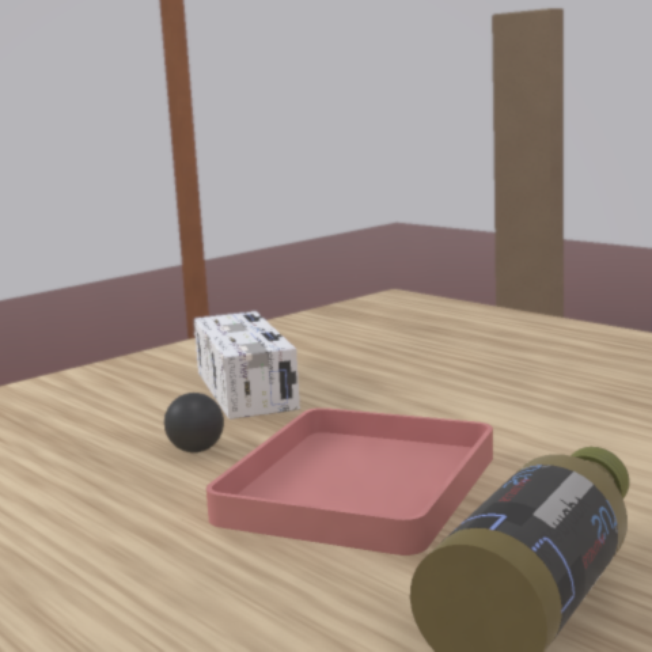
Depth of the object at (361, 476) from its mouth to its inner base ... 0.015 m
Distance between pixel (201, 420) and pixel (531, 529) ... 0.262 m
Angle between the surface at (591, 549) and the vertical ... 16°
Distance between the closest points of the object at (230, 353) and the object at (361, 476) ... 0.051 m
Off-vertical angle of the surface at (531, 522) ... 69°
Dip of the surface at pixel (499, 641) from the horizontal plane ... 90°
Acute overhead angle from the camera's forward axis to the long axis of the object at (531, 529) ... 31°
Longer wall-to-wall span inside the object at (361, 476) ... 0.133 m
